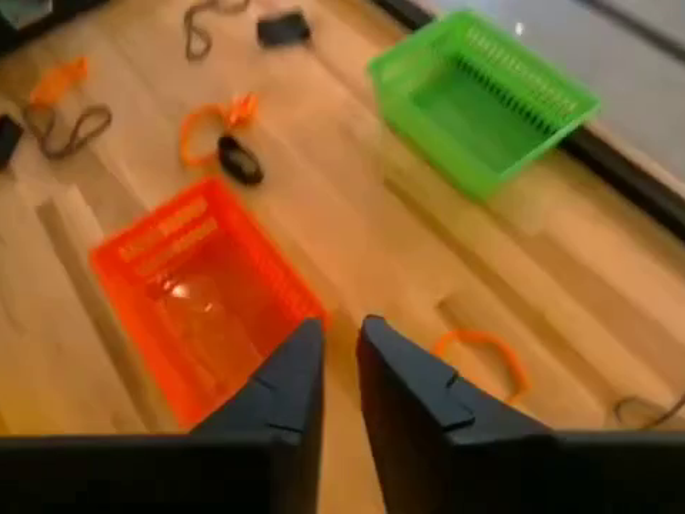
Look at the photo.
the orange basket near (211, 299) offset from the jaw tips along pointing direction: 0.238 m
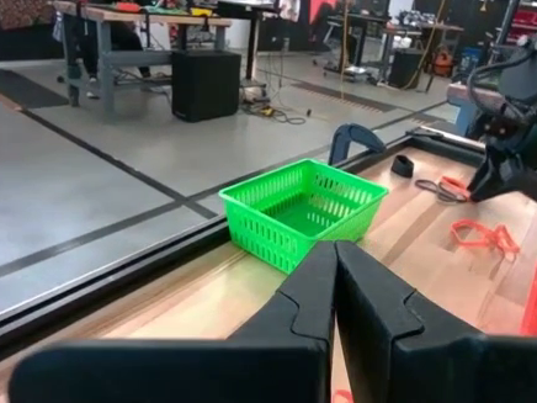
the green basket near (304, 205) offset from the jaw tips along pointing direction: 0.352 m
